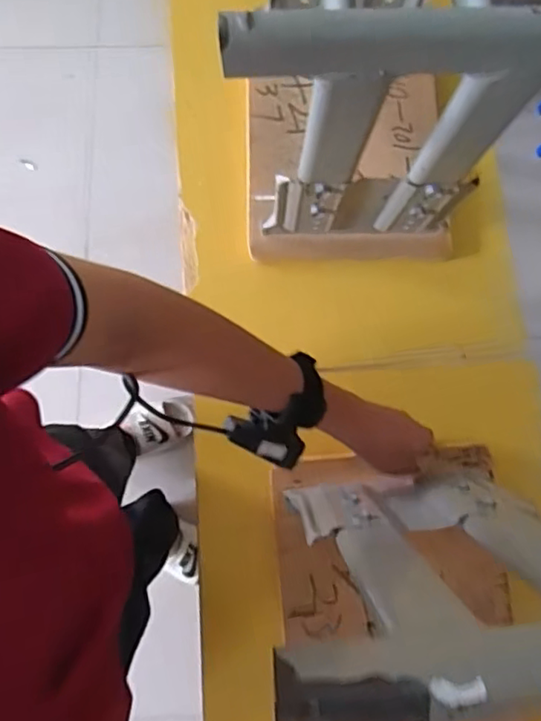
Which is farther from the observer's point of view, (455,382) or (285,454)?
(455,382)

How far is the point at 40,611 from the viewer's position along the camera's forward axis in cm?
40.3

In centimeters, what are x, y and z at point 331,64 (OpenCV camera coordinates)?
(3.5, -16.7, 31.3)

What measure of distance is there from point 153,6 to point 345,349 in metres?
1.457

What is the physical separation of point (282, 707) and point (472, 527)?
25.0 centimetres

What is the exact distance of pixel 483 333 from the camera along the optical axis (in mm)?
693

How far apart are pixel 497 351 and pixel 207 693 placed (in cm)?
48.6

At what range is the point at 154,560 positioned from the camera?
114.3 cm

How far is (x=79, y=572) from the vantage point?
0.463 meters

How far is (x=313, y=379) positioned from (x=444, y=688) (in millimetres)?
272

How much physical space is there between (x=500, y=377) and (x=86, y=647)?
49.0 centimetres

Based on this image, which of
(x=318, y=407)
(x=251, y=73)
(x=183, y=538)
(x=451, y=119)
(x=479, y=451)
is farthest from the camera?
(x=183, y=538)

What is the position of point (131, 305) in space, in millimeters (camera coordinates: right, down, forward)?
(-97, -41, 416)

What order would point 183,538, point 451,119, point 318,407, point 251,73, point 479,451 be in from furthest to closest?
point 183,538
point 479,451
point 318,407
point 451,119
point 251,73

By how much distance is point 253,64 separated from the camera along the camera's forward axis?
312mm

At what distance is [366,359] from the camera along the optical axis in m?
0.710

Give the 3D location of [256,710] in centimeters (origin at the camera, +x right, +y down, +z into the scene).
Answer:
(-1.3, 34.9, 66.9)

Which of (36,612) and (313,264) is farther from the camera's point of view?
(313,264)

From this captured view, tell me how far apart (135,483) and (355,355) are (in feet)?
2.510

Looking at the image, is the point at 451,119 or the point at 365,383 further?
the point at 365,383

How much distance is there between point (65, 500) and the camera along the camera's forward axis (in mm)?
450

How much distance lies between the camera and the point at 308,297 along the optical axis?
70.7 centimetres

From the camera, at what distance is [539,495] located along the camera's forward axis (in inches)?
25.76
